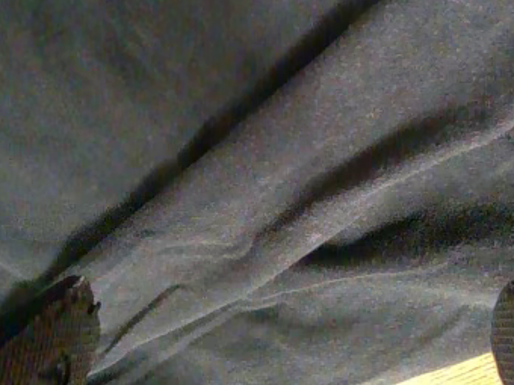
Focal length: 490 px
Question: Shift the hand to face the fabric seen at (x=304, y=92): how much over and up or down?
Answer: right by 0.3 cm and up by 1.4 cm

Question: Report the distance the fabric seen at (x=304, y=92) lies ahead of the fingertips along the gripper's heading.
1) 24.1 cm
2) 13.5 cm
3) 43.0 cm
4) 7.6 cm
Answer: 4)

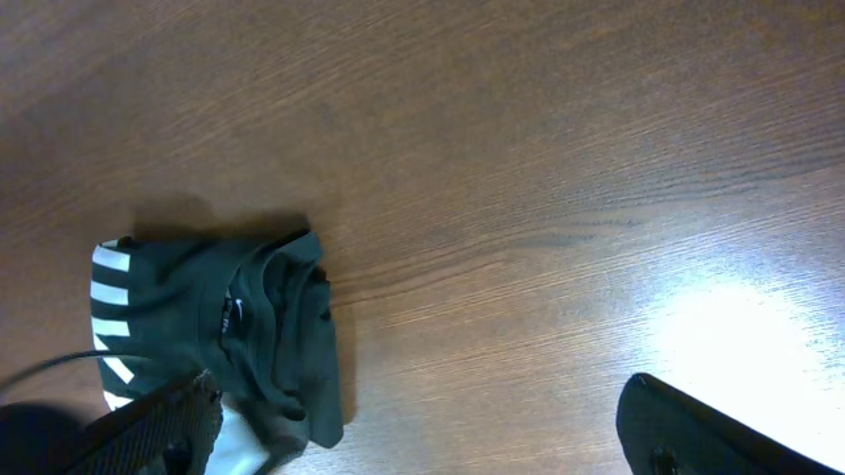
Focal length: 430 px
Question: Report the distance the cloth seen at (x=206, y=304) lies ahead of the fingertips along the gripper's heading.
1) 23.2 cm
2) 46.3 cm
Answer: 1)

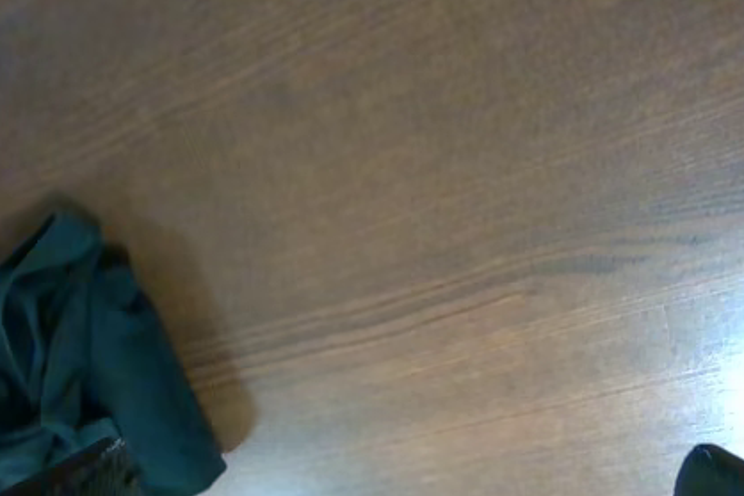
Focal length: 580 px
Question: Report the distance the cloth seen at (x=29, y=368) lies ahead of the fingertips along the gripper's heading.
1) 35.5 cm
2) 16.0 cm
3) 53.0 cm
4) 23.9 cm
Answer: 4)

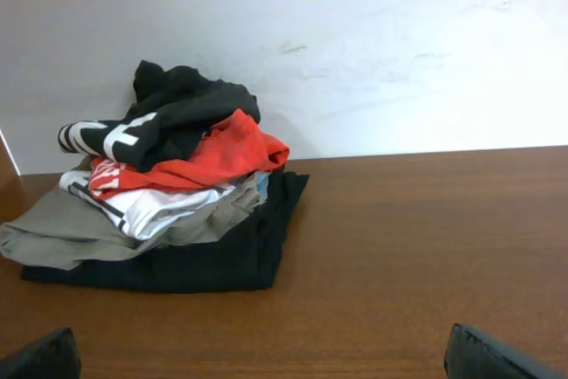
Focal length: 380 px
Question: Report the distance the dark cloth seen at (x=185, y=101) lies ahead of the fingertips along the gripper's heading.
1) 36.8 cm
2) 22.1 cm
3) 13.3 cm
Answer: 1)

